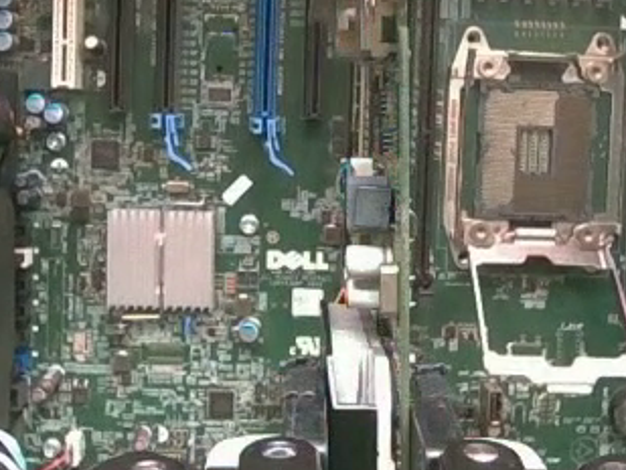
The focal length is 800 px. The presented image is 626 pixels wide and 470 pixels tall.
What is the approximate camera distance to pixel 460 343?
352 mm

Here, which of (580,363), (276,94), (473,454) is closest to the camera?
(473,454)

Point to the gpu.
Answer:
(361,394)

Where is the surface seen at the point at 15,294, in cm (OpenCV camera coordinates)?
(-12.5, 2.5, 33.9)

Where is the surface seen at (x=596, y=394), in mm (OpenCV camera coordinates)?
(125, 70, 358)

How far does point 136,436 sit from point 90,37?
170 mm

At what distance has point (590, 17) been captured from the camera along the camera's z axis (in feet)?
1.091

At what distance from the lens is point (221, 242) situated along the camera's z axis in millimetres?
342

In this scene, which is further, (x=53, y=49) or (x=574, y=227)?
(x=574, y=227)

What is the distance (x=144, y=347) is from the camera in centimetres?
34.6

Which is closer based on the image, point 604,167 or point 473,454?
point 473,454

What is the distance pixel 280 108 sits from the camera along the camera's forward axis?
334mm

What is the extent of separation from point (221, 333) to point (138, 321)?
0.116ft

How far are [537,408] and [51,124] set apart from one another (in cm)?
24.3

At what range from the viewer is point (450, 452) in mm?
115

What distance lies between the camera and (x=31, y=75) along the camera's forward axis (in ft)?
1.070

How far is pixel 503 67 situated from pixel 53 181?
19.6 cm

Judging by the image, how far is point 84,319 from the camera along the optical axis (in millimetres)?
344
